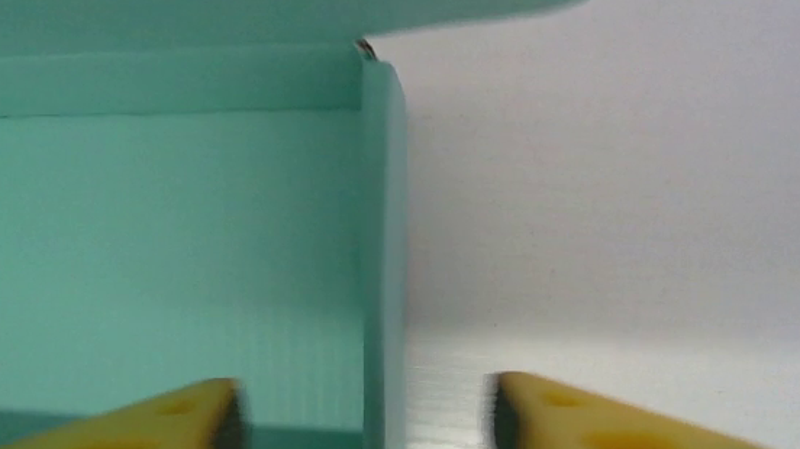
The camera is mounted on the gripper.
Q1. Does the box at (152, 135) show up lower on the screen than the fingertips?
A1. No.

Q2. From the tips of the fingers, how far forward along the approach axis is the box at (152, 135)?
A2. Approx. 7.8 cm.

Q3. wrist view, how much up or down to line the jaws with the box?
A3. I'd say 1.8 cm up.

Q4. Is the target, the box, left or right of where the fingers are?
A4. Left, judging by the image.

